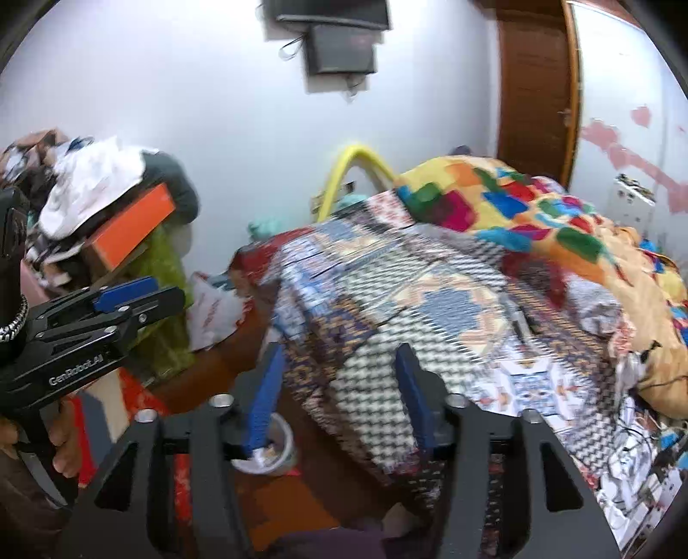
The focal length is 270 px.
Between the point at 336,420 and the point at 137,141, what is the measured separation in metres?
1.180

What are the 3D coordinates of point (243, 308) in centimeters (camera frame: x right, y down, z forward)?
(-39.9, 10.3, 109.8)

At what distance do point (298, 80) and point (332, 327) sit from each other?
116.6 centimetres

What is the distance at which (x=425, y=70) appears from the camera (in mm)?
1316

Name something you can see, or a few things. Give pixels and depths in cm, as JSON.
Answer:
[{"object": "red floral box", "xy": [142, 400], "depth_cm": 61.7}]

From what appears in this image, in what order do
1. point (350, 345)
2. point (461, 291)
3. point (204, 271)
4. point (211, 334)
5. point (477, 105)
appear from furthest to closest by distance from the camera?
1. point (477, 105)
2. point (204, 271)
3. point (211, 334)
4. point (461, 291)
5. point (350, 345)

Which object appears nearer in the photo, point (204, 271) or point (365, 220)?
point (365, 220)

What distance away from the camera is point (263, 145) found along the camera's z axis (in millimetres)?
1079

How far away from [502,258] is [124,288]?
74.1cm

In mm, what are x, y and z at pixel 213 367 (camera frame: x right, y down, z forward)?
(-490, 333, 956)

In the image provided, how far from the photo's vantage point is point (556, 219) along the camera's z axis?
2.243 ft

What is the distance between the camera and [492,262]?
61.6 cm

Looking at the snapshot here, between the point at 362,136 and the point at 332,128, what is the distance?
0.730 ft

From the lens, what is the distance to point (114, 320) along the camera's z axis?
105mm

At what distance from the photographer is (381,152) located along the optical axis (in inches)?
58.71

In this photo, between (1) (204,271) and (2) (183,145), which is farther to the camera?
(1) (204,271)

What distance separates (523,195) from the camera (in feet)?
2.531

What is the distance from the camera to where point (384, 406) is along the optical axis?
0.403 m
